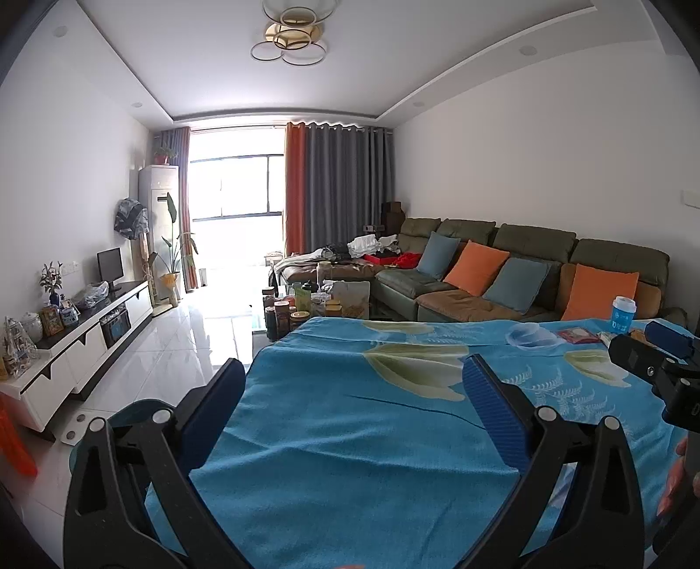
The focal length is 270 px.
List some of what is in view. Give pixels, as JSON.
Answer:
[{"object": "cup", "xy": [623, 314]}, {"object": "teal bin", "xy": [127, 413]}, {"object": "TV cabinet", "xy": [78, 345]}]

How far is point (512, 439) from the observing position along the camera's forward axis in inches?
2.42

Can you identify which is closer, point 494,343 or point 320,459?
point 320,459

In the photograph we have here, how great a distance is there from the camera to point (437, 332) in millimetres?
422

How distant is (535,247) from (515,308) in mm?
490

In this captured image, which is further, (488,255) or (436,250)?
(436,250)

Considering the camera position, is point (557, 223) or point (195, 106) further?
point (195, 106)

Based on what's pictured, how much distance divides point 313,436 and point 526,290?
1.566 m

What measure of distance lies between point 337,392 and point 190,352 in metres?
1.909

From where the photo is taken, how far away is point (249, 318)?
242.2 centimetres

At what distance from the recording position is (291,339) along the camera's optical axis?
0.393 metres

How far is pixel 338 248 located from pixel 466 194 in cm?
152.2

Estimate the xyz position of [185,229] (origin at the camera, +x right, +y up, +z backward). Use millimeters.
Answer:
(-2170, 679, -2952)

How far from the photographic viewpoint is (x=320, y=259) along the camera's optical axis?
258.1 cm

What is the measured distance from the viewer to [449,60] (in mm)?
1640

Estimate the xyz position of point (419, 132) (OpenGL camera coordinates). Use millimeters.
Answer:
(865, 1944, -3036)

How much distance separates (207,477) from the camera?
13.7cm

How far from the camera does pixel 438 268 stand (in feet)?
7.056
